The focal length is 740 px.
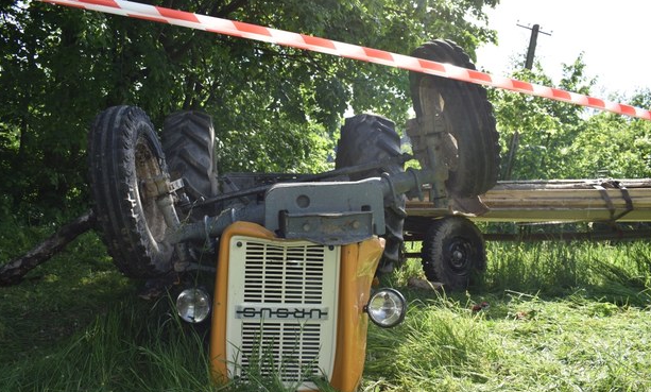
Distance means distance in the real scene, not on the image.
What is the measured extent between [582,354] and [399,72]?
8.29m

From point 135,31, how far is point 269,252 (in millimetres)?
6328

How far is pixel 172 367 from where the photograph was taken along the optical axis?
3.63 metres

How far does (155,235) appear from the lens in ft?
13.5

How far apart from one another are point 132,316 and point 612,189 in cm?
667

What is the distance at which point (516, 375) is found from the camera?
3928 millimetres

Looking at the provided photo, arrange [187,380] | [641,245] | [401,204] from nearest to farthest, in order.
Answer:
[187,380] < [401,204] < [641,245]

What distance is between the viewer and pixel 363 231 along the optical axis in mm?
3445

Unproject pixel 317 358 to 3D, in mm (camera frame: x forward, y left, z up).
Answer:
(3618, 41, -791)

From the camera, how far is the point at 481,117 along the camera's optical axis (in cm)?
446

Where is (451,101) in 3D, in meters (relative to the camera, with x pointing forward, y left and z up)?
(4.57, -0.78, 0.58)

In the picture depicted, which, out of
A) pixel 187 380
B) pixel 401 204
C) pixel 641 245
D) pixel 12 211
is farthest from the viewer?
pixel 12 211

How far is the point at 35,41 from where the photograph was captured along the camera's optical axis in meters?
8.62

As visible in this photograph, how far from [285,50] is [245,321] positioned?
8730mm

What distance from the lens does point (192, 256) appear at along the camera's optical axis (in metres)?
4.06

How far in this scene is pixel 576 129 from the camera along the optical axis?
2920cm

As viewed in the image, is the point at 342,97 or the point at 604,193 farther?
the point at 342,97

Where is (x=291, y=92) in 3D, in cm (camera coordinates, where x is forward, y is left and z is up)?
(1118, 51, 155)

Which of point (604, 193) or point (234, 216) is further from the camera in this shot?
point (604, 193)

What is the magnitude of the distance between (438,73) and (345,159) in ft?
4.06

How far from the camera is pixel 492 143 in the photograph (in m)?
4.46

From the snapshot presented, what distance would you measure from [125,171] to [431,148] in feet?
6.62

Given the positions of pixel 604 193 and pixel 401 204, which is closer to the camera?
pixel 401 204
